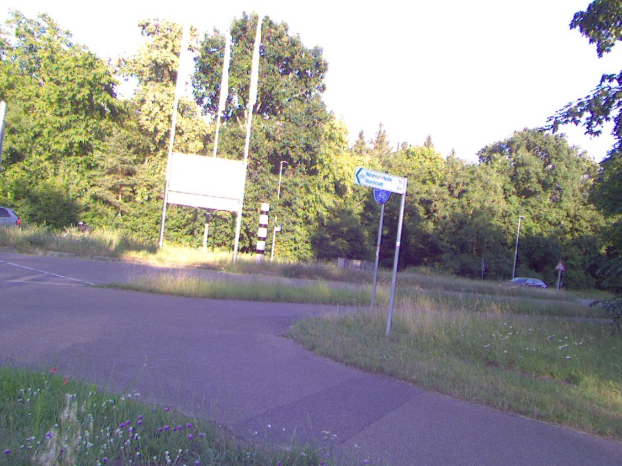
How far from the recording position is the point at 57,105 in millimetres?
49766

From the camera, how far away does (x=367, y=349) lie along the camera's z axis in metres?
7.65

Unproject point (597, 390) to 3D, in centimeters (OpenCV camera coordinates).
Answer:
(353, 187, 667)

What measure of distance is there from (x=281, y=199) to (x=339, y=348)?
132 ft

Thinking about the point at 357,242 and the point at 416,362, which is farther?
the point at 357,242

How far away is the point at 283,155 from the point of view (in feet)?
165

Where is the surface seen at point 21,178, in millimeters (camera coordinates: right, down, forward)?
(-21547, -3887, 40508)

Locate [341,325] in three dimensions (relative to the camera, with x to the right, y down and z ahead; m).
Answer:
(0.57, 1.63, 9.94)

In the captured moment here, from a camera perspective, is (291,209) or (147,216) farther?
(291,209)

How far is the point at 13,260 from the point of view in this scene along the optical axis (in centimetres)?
1627

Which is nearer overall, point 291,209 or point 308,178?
point 291,209

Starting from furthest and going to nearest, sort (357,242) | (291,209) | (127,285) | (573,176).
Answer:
1. (573,176)
2. (357,242)
3. (291,209)
4. (127,285)

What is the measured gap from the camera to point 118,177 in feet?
148

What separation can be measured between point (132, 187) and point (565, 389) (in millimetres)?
44678

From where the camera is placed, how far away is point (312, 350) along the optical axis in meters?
7.43

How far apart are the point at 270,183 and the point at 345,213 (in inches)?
662

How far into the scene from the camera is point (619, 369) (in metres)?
8.21

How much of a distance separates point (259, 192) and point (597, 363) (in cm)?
3917

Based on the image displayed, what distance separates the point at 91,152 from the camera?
164 ft

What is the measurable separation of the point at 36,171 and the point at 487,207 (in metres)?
46.6

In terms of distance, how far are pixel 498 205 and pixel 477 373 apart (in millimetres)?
61152

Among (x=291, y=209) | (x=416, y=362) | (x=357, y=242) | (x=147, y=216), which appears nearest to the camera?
(x=416, y=362)

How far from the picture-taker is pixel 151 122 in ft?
144
